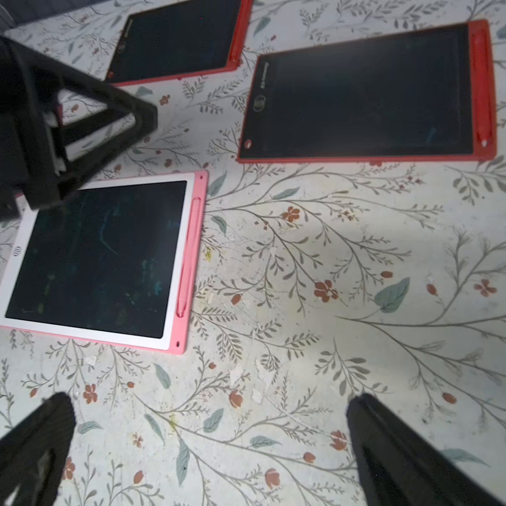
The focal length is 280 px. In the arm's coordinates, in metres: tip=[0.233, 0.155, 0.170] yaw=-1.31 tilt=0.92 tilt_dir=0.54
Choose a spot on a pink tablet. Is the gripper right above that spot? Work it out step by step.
Pink tablet: pixel (94, 258)
Going straight down, the gripper lands at: (281, 393)
Offset right in the picture ≈ -0.209 m
Offset up in the picture ≈ 0.131 m
Picture right, in the arm's axes = (cos(yaw), sin(yaw)) = (cos(-1.31), sin(-1.31)) = (0.258, -0.966)
Picture up, in the arm's axes = (-sin(yaw), cos(yaw)) = (0.966, 0.258)
Move = offset right * picture right + offset up * picture up = -0.209 * (0.258, -0.966) + 0.131 * (0.966, 0.258) = (0.073, 0.236) m
New position = tip + move = (0.233, 0.155) + (0.073, 0.236) = (0.306, 0.391) m
Length of the move = sqrt(0.073^2 + 0.236^2) = 0.247 m
Lined up (within 0.02 m)? 0.247 >= 0.02, so no
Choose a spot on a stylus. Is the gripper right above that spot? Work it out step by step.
Stylus: pixel (188, 258)
Going straight down, the gripper lands at: (281, 393)
Offset right in the picture ≈ -0.086 m
Offset up in the picture ≈ 0.117 m
Picture right, in the arm's axes = (cos(yaw), sin(yaw)) = (cos(-1.31), sin(-1.31)) = (0.258, -0.966)
Picture up, in the arm's axes = (-sin(yaw), cos(yaw)) = (0.966, 0.258)
Move = offset right * picture right + offset up * picture up = -0.086 * (0.258, -0.966) + 0.117 * (0.966, 0.258) = (0.091, 0.113) m
New position = tip + move = (0.233, 0.155) + (0.091, 0.113) = (0.324, 0.268) m
Length of the move = sqrt(0.091^2 + 0.113^2) = 0.145 m
Lined up (within 0.02 m)? 0.145 >= 0.02, so no
